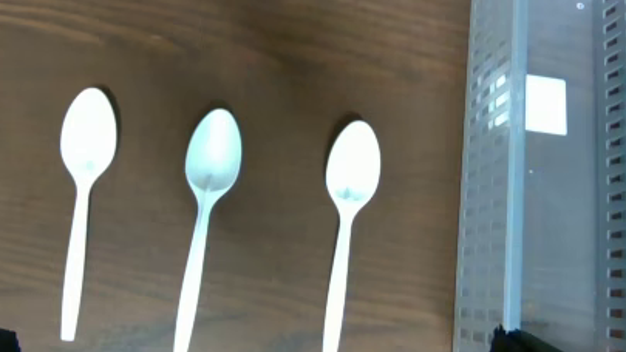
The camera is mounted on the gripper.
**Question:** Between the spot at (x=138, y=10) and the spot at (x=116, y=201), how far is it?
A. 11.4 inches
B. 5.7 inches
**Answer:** B

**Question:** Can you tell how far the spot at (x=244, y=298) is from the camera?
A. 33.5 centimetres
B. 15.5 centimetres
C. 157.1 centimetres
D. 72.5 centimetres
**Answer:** A

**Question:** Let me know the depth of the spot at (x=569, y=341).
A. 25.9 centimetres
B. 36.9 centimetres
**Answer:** B

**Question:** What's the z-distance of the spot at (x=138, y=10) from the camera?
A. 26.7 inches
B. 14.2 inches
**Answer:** B

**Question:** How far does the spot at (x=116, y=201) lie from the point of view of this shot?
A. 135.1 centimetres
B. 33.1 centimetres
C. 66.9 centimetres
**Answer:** B

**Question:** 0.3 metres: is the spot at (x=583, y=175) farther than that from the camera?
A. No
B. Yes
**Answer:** B

